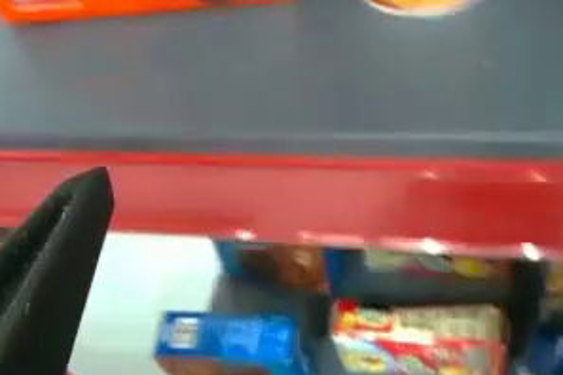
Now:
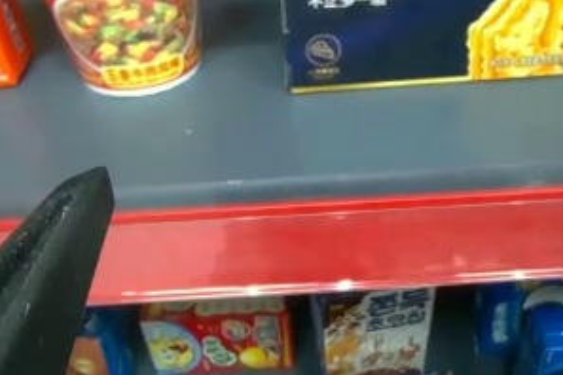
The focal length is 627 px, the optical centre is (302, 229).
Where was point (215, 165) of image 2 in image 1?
[521, 110]
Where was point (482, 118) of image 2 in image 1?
out of view
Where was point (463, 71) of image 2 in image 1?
out of view
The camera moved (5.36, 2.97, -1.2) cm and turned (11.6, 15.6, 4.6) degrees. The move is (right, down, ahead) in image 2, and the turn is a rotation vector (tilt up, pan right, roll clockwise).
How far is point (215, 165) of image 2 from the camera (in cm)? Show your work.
In image 1: (521, 110)
Lens distortion: small
With the camera's turn undone = (521, 110) rotated by (-11.6, -15.6, -4.6) degrees = (335, 232)
Shift in x = 335 - 215 = 120 px
Pixels from centre = 335 - 302 = 33 px
Depth = (focal length * move right - pixels from centre * move ahead) / shift = (627 * 5.36 - 33 * (-1.2)) / 120 = (3360.72 - (-39.6)) / 120 = 3400.32 / 120 = 28.3 cm
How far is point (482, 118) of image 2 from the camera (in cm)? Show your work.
In image 1: out of view, so can't triangulate
Depth by eye ~ 30.1 cm
